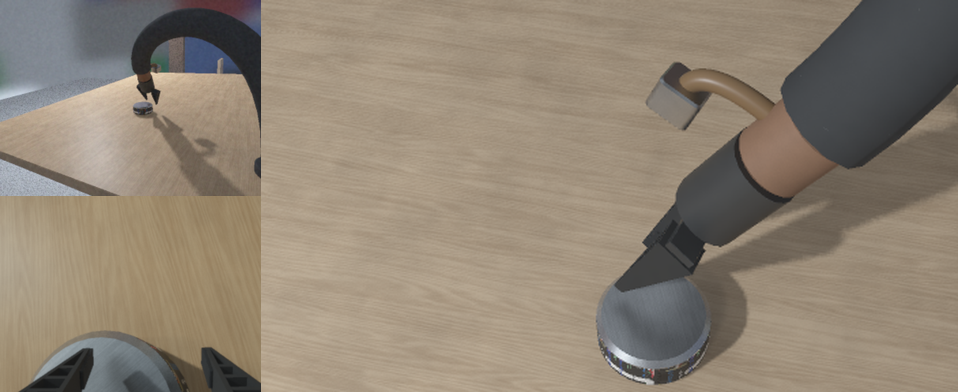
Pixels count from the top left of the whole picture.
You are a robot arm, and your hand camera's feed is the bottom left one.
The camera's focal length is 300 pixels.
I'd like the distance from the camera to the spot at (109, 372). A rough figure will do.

The depth is 15 cm.

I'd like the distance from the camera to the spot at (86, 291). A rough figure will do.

The depth is 20 cm.

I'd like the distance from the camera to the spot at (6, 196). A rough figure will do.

The depth is 25 cm.

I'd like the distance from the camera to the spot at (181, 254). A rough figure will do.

The depth is 19 cm.

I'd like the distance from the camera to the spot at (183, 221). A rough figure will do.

The depth is 20 cm.

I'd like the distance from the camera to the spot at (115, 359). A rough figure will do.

The depth is 15 cm.

